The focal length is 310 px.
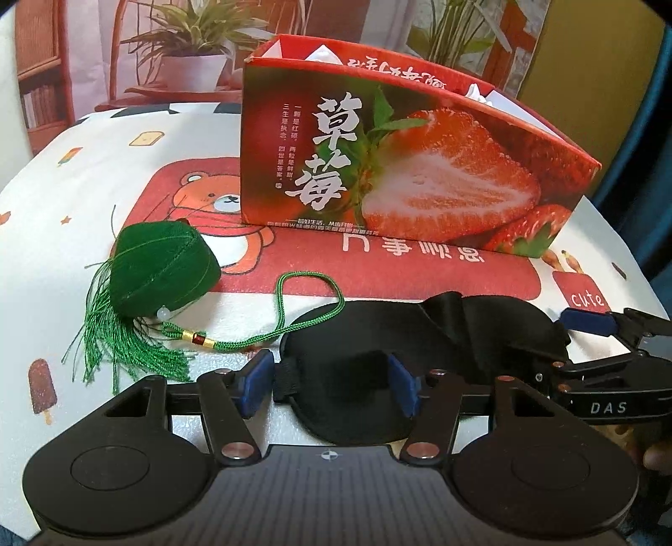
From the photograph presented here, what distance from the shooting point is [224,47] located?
1.540 feet

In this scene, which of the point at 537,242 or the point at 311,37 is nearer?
the point at 537,242

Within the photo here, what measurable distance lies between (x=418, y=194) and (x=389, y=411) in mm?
155

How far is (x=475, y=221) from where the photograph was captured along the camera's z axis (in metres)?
0.245

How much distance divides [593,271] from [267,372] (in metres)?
0.415

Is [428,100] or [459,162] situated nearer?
[428,100]

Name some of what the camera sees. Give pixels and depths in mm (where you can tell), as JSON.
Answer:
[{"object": "red strawberry-printed cardboard box", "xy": [412, 167], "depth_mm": 204}, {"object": "green fabric zongzi-shaped charm", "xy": [164, 264], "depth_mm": 139}, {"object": "white printed tablecloth", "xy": [55, 219]}, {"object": "black padded fabric sleep mask", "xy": [360, 360], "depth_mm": 167}]

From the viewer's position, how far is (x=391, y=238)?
0.259 metres

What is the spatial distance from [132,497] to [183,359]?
0.126 metres

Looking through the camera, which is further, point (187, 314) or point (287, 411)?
point (187, 314)

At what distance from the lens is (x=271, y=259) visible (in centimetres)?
21.9

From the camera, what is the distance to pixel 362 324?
0.609 ft

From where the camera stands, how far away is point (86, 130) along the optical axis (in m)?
0.331

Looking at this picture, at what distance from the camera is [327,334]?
0.177m

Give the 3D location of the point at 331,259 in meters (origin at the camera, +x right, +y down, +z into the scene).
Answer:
(-0.002, -0.014, 0.229)

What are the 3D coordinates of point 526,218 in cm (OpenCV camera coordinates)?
(17.7, -5.6, 24.3)

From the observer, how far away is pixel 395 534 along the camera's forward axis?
0.036m

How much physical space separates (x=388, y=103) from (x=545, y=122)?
0.236 m
